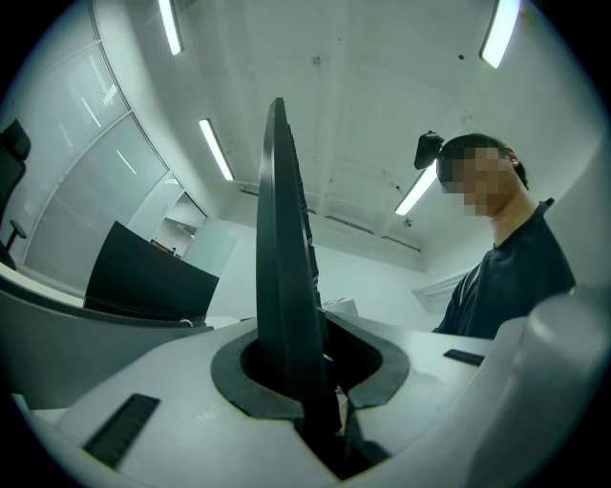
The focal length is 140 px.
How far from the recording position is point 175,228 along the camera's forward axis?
7.643 feet

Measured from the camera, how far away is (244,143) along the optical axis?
2.317 metres

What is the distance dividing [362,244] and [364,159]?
6.050ft

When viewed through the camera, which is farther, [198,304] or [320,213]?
[320,213]

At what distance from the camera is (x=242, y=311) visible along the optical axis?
7.565 feet

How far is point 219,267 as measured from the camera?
8.672 ft

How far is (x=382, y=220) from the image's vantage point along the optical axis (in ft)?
10.392

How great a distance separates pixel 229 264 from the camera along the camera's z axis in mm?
2697

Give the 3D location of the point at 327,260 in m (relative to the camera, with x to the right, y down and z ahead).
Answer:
(0.478, 0.360, 2.912)

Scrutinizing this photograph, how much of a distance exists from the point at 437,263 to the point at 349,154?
3.277 m

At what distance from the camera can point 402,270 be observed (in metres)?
2.990

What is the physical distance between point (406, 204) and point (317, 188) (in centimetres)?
173.7

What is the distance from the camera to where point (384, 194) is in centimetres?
255.2

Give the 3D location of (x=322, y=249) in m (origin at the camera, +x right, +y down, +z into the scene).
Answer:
(0.373, 0.129, 3.030)

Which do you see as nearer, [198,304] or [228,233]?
[198,304]

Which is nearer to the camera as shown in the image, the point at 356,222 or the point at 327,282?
the point at 327,282

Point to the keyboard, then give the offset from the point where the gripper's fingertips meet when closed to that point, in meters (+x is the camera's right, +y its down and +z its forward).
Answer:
(281,268), offset (-0.021, -0.040, -0.032)

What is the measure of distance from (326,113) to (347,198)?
1.702m
